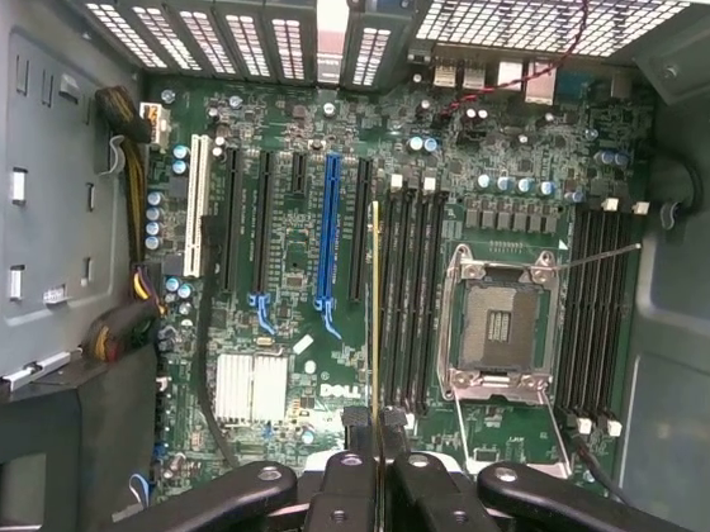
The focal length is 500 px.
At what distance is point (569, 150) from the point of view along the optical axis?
32.5cm

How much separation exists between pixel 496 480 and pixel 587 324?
26.3cm

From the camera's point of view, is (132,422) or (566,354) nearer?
(132,422)

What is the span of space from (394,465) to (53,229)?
0.19m

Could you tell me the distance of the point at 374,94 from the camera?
0.32 meters

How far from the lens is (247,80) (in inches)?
12.10

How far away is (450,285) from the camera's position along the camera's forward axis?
323 mm

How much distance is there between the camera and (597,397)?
334 millimetres

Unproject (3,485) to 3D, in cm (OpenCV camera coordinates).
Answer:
(-13.5, 8.4, 18.5)

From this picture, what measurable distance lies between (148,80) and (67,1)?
0.10 metres

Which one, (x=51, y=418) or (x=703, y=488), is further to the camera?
(x=703, y=488)

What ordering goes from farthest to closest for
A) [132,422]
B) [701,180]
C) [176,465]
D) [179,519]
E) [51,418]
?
1. [176,465]
2. [701,180]
3. [132,422]
4. [51,418]
5. [179,519]

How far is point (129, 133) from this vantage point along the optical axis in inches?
9.92

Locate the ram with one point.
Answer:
(378, 316)

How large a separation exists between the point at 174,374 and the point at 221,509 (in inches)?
9.86

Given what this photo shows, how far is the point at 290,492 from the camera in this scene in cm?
9.6

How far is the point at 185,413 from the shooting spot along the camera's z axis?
0.32 m

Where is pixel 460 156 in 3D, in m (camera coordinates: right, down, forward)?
(0.067, -0.070, 0.321)
